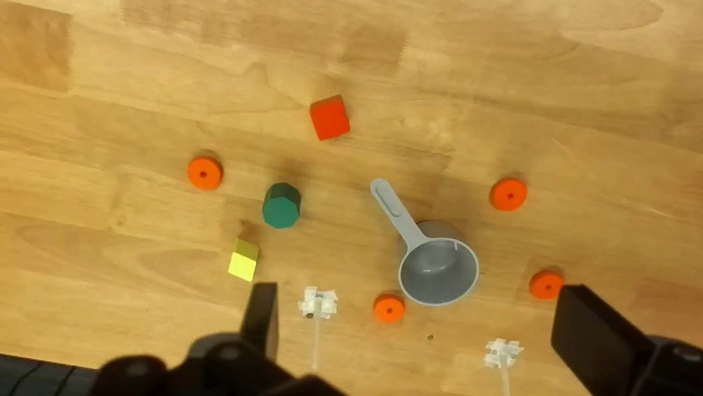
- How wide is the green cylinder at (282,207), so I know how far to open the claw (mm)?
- Around 38mm
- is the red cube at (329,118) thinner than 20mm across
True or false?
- False
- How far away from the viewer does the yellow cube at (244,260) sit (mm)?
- Around 576mm
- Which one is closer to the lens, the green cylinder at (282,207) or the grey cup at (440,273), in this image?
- The green cylinder
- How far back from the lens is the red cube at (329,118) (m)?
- Around 0.504m
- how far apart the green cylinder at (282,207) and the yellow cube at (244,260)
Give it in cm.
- Around 8.6cm
